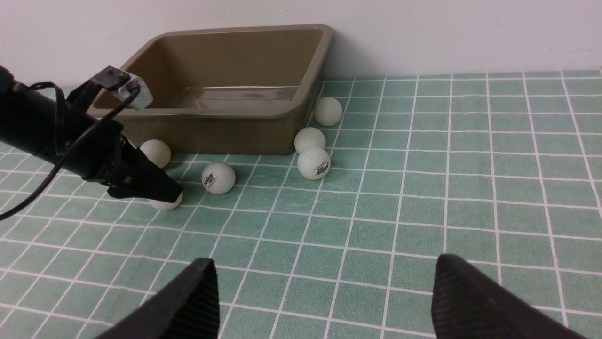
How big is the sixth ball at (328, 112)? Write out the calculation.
True size ≈ 4.0 cm
Edge pixels: (328, 97), (328, 126)
Apparent size = 126 - 97 = 29 px
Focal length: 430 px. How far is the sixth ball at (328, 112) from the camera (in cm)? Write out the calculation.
Depth = focal length · true size / apparent size = 430 · 4.0 / 29 = 59.3 cm
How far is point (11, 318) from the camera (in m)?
0.45
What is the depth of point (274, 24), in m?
0.66
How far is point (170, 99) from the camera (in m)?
0.72
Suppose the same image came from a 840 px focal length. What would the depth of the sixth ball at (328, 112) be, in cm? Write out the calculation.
Depth = focal length · true size / apparent size = 840 · 4.0 / 29 = 115.9 cm
